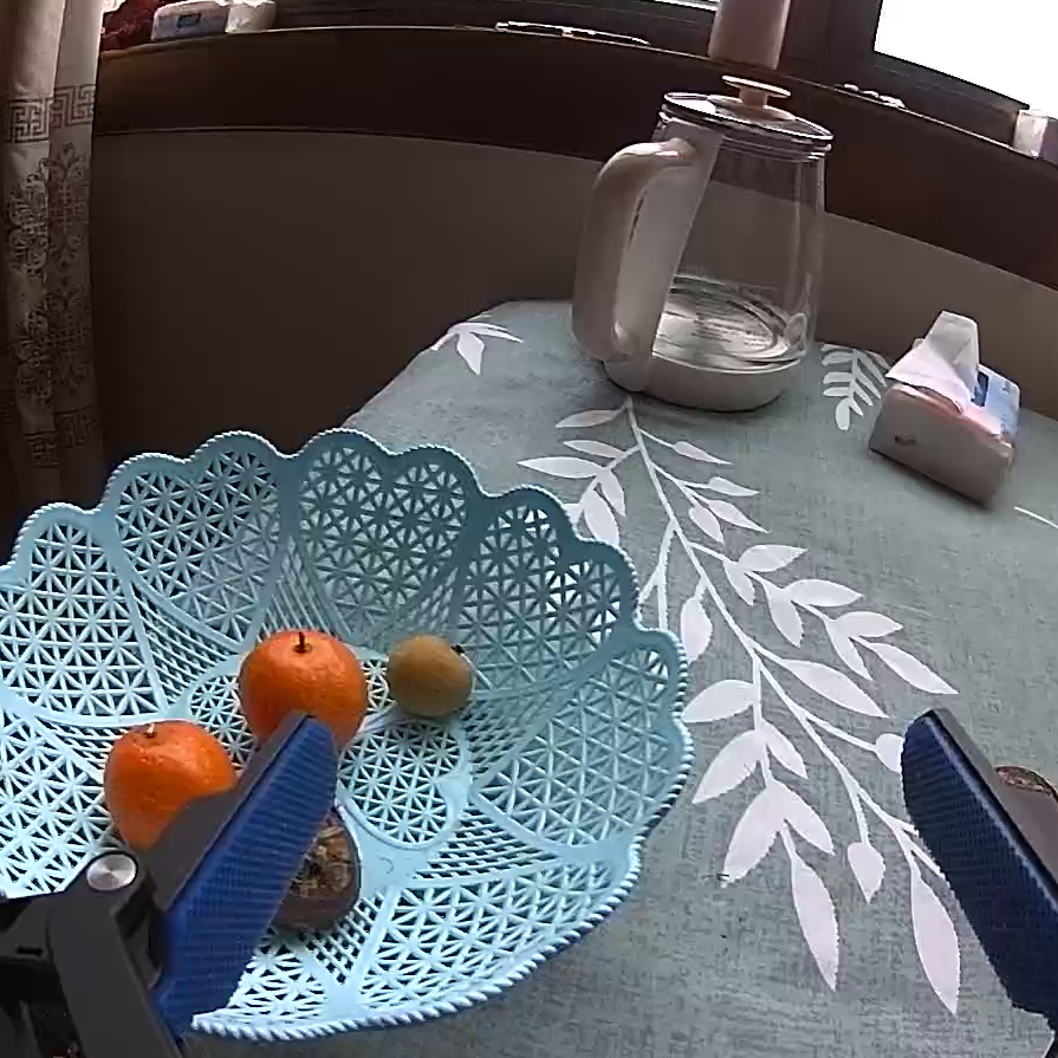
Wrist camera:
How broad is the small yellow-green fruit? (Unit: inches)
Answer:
1.2 in
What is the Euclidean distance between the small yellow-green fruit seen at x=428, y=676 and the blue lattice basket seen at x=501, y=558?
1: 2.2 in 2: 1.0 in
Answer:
1
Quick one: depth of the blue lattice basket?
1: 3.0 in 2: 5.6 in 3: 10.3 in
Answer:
3
